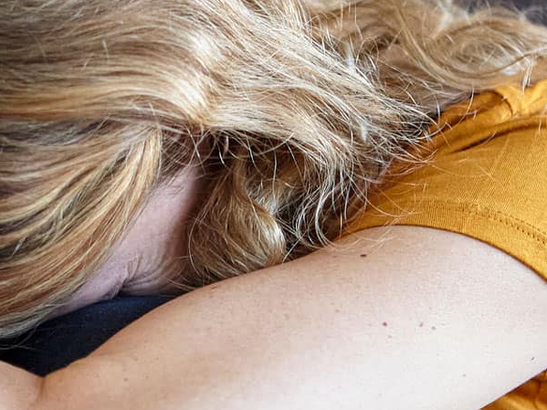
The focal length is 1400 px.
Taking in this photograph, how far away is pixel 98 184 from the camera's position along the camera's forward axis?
22.9 inches

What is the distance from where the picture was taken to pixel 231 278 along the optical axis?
2.02ft

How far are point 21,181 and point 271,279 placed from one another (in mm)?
116

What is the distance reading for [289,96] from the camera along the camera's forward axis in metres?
0.64

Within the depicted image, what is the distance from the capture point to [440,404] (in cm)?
59

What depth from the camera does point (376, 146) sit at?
0.69 meters

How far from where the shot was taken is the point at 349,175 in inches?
26.6

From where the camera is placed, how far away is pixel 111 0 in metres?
0.58

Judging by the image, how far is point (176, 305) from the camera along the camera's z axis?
594mm

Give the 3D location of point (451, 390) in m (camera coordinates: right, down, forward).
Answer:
(0.07, 0.08, 0.59)

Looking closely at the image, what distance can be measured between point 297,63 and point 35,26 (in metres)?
0.13

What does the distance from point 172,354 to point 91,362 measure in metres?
0.04

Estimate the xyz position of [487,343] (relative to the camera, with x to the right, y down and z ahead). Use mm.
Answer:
(90, 59, 602)

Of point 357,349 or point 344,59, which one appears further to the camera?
point 344,59

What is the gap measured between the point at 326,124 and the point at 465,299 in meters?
0.12

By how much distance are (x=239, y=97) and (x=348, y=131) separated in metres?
0.08

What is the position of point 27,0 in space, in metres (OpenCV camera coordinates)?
(-0.10, -0.08, 0.57)

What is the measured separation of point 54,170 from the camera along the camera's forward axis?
56 cm

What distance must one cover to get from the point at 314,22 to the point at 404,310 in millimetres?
200
